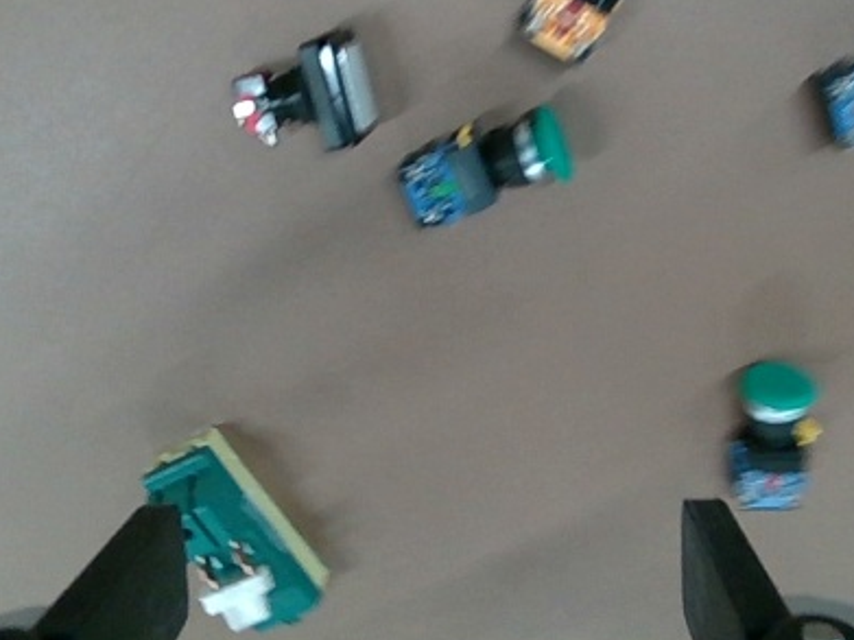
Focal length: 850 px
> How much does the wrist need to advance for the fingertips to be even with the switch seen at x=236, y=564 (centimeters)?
Roughly 28.6 cm.
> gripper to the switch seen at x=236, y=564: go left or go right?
Left.
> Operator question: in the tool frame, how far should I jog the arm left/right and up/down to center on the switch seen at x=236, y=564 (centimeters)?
12.7 cm to the left, 17.2 cm down.
